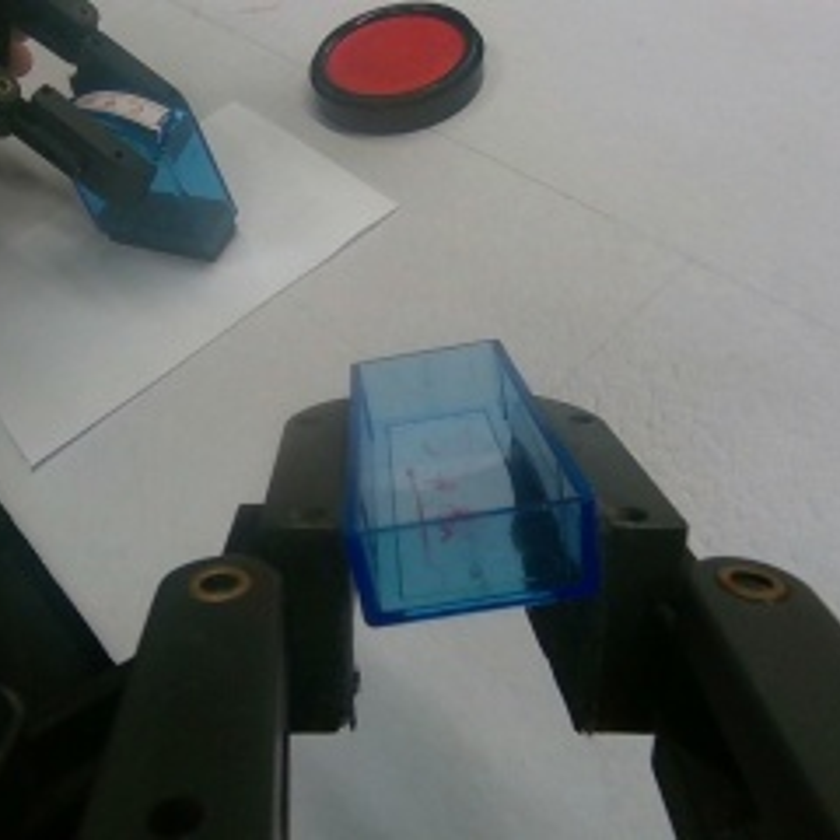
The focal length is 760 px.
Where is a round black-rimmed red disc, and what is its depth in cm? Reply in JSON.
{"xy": [400, 61], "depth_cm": 29.6}
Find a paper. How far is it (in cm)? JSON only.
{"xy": [68, 320], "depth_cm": 26.2}
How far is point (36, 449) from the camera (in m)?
0.234
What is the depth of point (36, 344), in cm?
25.9
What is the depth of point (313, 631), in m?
0.078
